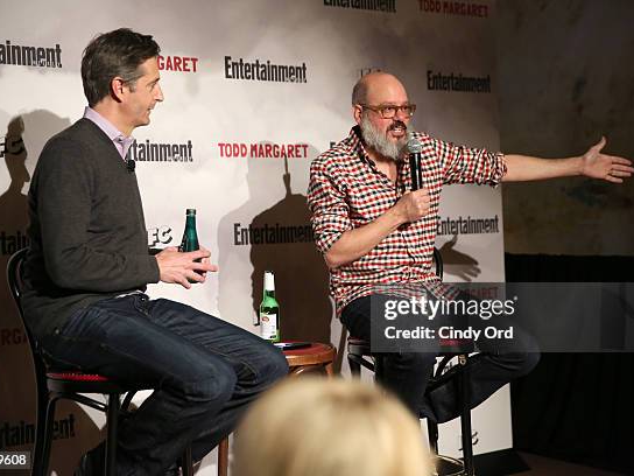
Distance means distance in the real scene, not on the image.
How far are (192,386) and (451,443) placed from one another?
2.13 m

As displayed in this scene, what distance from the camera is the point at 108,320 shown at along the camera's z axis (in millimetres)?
2586

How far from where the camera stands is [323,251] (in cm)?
333

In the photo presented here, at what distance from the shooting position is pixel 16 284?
2.77 metres

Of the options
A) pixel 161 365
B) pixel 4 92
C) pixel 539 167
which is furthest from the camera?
pixel 539 167

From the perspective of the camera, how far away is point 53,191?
2.54 metres

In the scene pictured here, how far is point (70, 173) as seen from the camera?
257cm

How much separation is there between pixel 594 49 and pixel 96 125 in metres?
3.99

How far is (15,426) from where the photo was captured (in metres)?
3.23

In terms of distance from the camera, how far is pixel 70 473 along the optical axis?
336 centimetres

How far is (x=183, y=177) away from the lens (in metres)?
3.59

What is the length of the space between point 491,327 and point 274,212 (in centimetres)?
101

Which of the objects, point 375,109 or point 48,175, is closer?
point 48,175

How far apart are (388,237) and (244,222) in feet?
2.11

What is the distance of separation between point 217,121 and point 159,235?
51 cm

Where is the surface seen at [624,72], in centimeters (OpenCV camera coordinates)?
(184, -99, 565)

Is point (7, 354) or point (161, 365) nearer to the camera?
point (161, 365)

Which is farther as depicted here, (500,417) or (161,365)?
(500,417)

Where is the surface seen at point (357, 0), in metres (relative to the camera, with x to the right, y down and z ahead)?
(0.18, -1.04, 4.14)

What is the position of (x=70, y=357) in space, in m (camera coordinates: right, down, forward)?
(-0.68, 0.33, 2.58)

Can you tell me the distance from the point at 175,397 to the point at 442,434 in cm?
208

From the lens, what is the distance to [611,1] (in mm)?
5704

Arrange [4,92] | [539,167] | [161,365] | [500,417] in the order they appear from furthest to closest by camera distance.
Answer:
[500,417]
[539,167]
[4,92]
[161,365]
